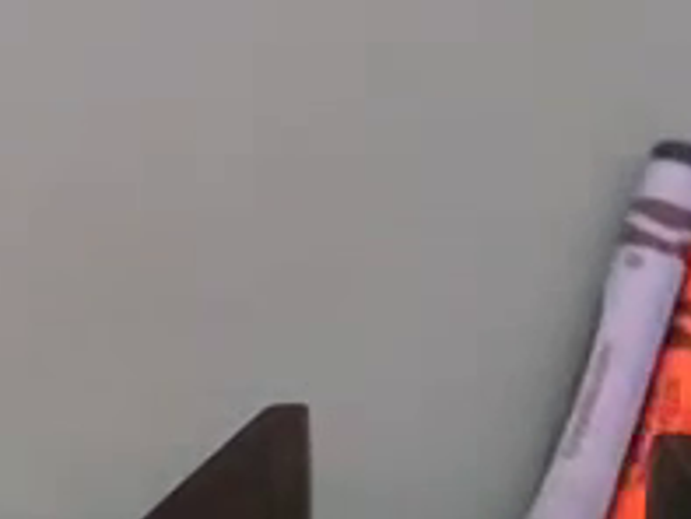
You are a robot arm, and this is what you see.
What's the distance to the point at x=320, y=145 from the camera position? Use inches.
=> Estimated at 5.0 inches.
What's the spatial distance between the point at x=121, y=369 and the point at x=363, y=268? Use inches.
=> I'd say 1.1 inches.
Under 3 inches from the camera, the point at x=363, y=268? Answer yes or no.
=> no
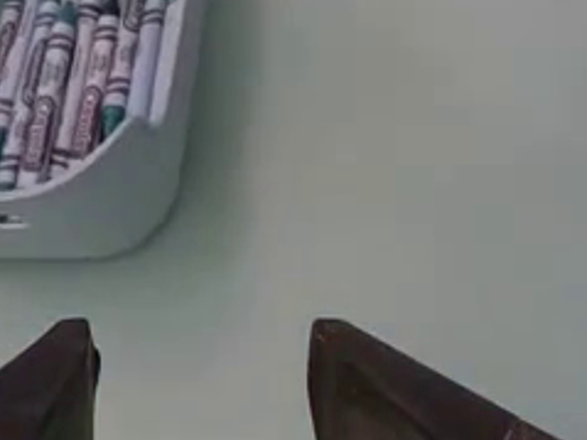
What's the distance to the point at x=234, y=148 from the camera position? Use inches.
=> Estimated at 9.9 inches.
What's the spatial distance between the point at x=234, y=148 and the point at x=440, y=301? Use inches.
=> I'd say 3.1 inches.
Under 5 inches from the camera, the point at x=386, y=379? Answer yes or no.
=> yes
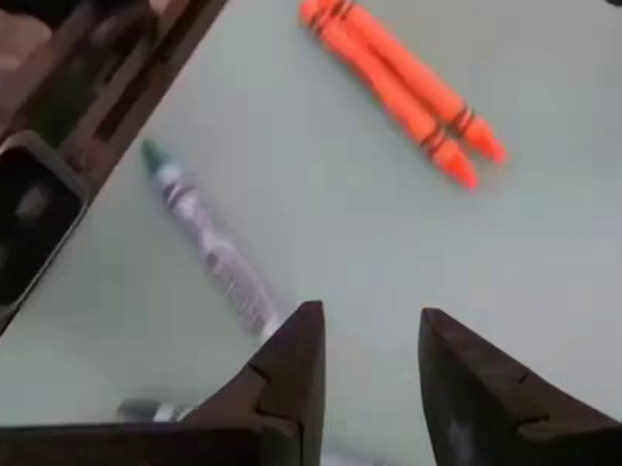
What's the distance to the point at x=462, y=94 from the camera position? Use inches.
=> Estimated at 7.2 inches.
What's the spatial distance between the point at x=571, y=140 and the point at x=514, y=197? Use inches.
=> I'd say 1.3 inches.
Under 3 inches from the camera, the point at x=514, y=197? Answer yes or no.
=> no
